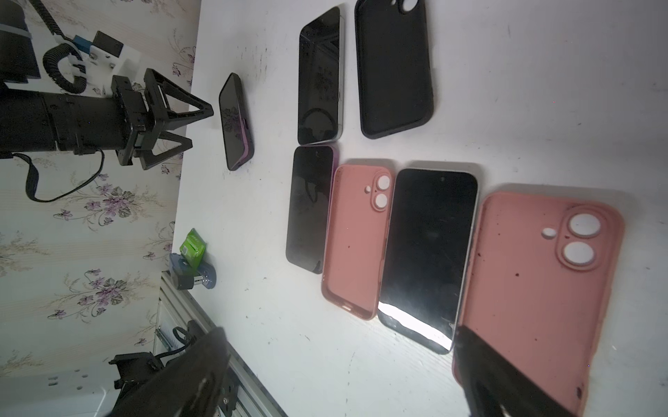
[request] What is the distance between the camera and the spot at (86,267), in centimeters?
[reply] 53.0cm
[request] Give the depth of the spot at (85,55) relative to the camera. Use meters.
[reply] 0.285m
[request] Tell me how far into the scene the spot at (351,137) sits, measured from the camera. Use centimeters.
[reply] 27.0cm
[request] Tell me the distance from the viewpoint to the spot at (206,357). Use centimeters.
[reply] 8.1cm
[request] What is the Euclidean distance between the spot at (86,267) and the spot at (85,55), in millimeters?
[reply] 467mm
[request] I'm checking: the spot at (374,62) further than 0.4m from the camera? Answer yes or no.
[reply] no
